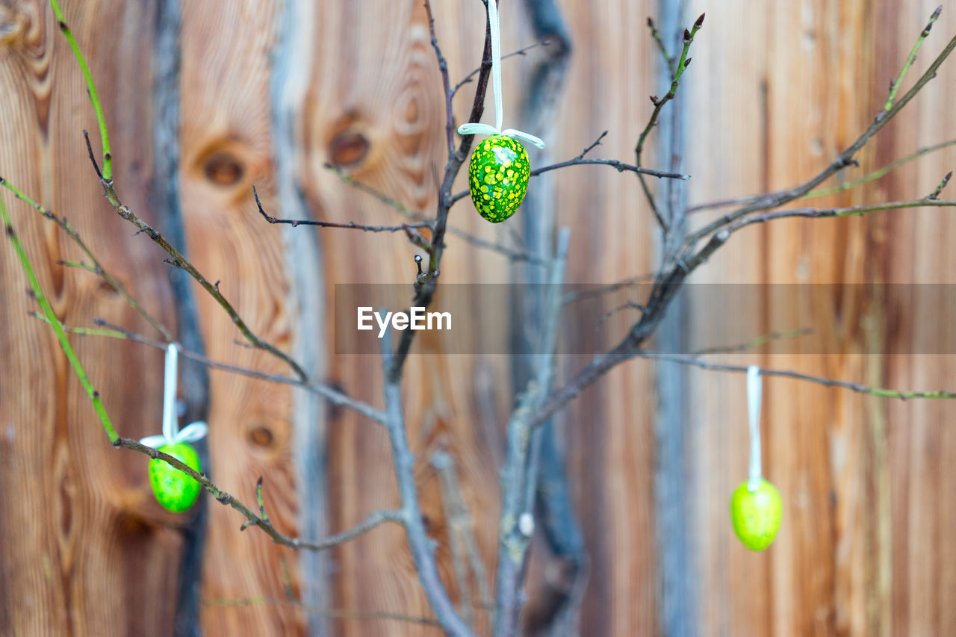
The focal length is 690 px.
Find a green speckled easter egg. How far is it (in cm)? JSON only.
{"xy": [498, 177], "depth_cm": 30.8}
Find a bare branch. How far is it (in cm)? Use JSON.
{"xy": [252, 373], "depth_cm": 41.0}
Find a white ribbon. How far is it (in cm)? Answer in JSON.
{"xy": [754, 424], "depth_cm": 38.5}
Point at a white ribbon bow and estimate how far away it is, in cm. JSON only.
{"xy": [170, 411], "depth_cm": 39.2}
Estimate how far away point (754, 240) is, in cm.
56.2
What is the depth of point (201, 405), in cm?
54.8
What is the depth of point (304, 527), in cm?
55.5
